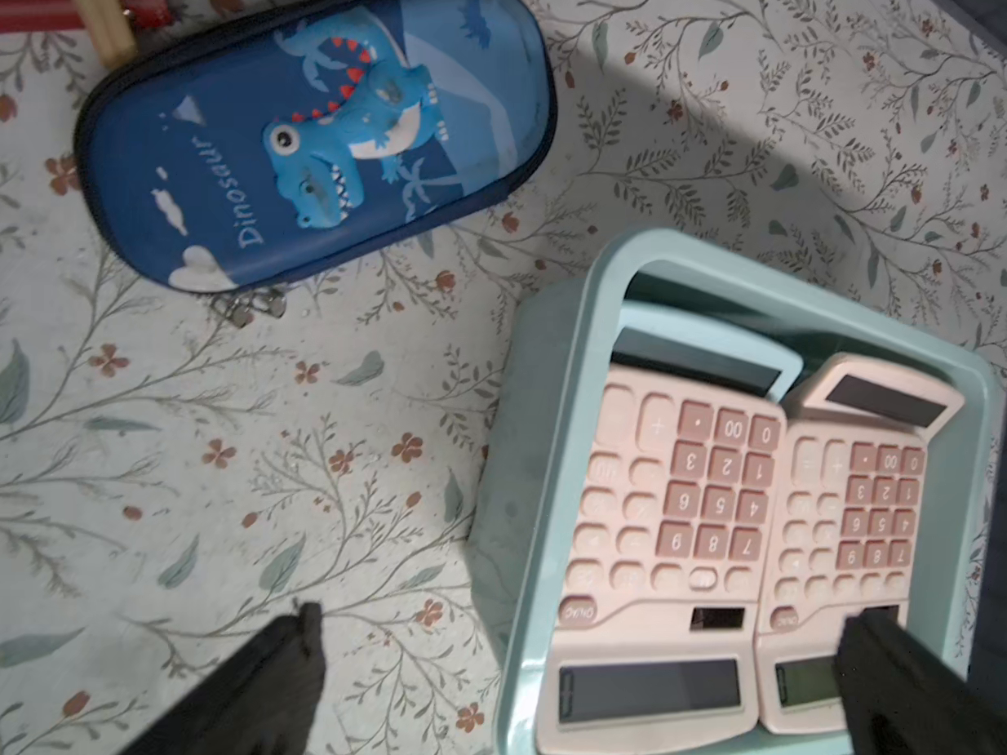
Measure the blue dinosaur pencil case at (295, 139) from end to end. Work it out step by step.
Real span ≈ 22.2 cm
Edge pixels: (92, 213), (544, 49)
Span in pixels = √((544 − 92)² + (213 − 49)²) = 481 px
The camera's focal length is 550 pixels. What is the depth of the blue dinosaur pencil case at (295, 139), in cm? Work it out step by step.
Distance from the camera = focal length × real span / span in pixels = 550 × 22.2 / 481 = 25.4 cm
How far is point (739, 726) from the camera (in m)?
0.252
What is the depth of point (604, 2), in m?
0.362
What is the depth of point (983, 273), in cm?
58.1
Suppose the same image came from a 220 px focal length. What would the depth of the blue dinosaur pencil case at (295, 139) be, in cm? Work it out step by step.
Distance from the camera = focal length × real span / span in pixels = 220 × 22.2 / 481 = 10.2 cm
